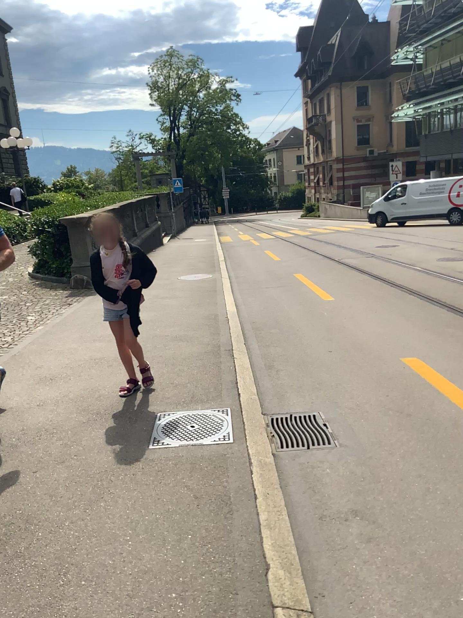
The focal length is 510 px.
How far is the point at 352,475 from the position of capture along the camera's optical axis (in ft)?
9.12

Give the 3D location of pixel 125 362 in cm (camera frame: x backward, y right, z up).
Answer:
(-389, -80, -45)

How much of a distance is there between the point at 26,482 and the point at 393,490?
6.35 feet

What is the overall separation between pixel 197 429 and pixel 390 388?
1.60 m

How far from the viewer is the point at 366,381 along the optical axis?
4.11 meters

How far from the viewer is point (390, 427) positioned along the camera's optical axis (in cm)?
331

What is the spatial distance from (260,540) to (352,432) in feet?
4.21

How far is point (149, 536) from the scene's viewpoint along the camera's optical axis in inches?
88.5

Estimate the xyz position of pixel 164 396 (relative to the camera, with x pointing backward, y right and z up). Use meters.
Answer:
(-3.99, -0.52, -0.73)

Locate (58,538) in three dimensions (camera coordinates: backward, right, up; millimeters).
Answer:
(-2268, -764, -1044)

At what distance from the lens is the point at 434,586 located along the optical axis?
196cm

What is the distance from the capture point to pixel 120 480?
2719 millimetres

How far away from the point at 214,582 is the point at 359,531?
2.43ft

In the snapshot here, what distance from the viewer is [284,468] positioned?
2.88m

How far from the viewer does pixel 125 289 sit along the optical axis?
3791mm

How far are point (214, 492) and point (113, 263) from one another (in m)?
1.86

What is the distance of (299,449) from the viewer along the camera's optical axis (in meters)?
3.10

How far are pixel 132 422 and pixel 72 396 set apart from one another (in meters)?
0.84
